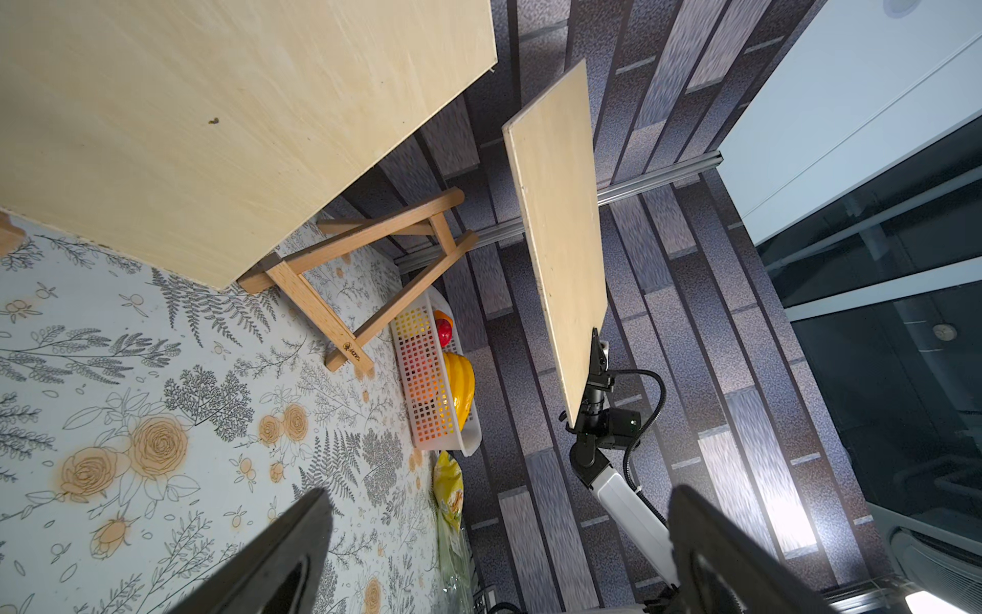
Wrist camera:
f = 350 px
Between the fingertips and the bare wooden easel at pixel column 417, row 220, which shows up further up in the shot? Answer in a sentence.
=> In the shot, the bare wooden easel at pixel column 417, row 220 appears further up.
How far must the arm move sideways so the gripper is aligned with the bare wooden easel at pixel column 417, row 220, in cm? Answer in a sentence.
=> The arm's lateral step to align the jaws with the bare wooden easel at pixel column 417, row 220 is 10.0 centimeters left.
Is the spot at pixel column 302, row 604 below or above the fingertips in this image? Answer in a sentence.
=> In the image, the spot at pixel column 302, row 604 is below the fingertips.
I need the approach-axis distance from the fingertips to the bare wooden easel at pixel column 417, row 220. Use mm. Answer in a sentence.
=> The fingertips would draw even with the bare wooden easel at pixel column 417, row 220 after a forward move of 378 millimeters.
